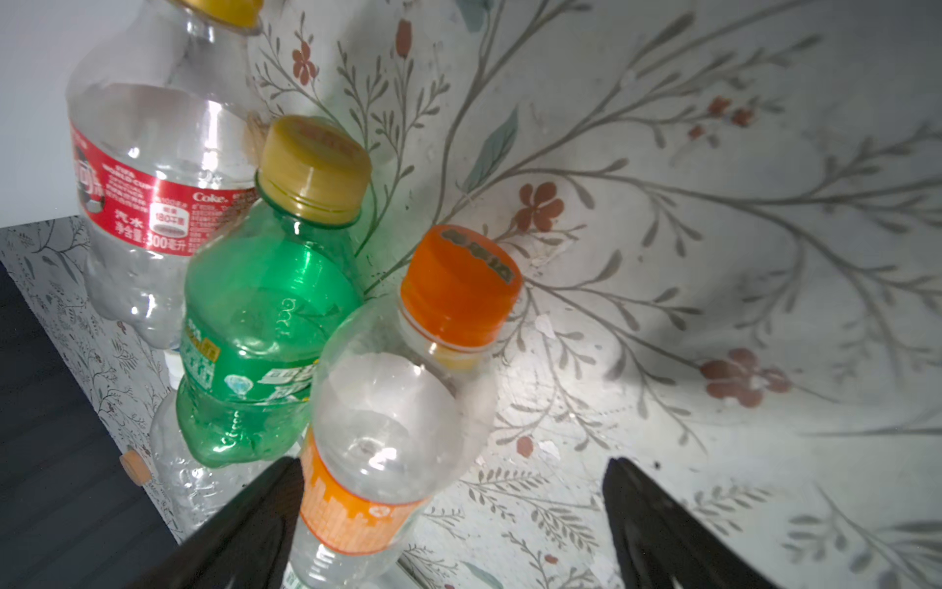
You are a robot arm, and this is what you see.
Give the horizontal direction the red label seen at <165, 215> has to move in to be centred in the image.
Right

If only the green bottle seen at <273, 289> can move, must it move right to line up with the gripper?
Yes

